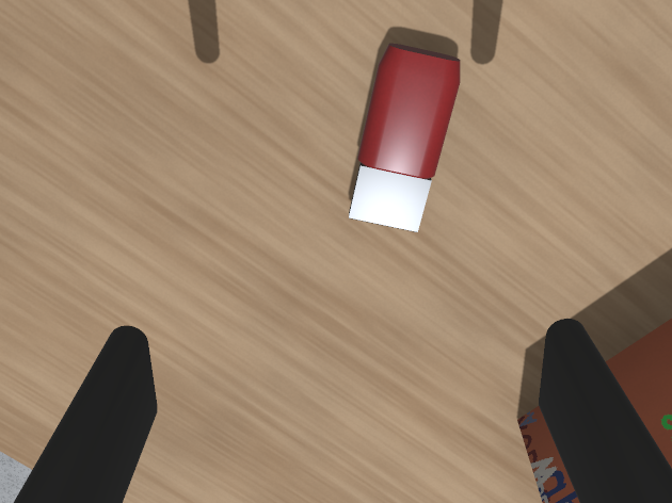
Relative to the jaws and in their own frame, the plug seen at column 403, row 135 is 1.7 cm to the right, 1.7 cm up and 9.8 cm forward.
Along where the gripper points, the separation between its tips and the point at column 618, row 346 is 10.8 cm.
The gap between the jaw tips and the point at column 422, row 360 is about 13.2 cm.
